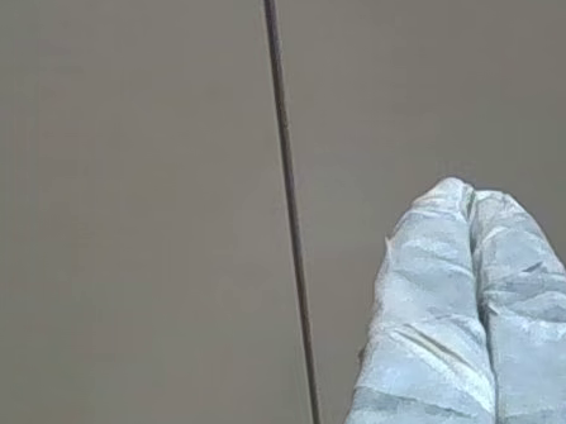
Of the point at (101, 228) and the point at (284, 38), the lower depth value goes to the point at (284, 38).
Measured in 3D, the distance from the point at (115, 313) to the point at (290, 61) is 194 millimetres.
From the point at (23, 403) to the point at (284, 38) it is 300 millimetres.
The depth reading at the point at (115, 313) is 515 millimetres.
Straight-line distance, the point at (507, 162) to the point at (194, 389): 254 millimetres.
